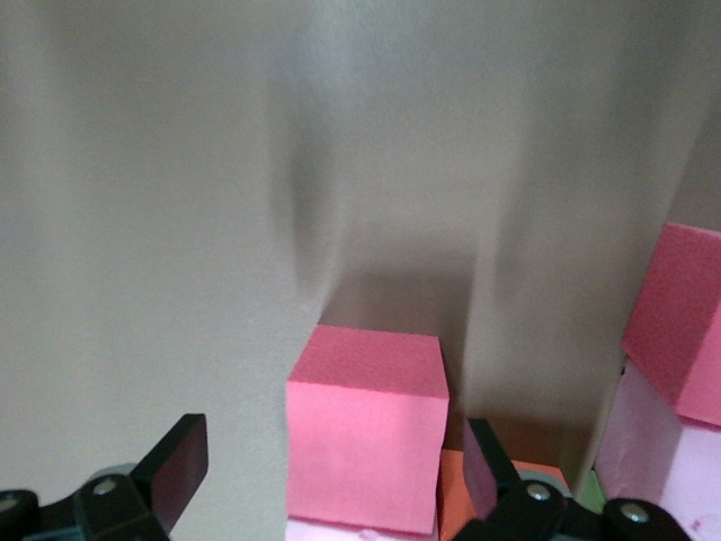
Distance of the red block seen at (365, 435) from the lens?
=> Roughly 15.8 cm.
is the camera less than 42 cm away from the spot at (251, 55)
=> Yes.
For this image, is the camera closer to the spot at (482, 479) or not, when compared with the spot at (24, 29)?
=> Yes.
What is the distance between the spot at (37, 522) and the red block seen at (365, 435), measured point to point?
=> Roughly 9.5 cm.
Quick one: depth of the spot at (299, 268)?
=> Roughly 20.6 cm.
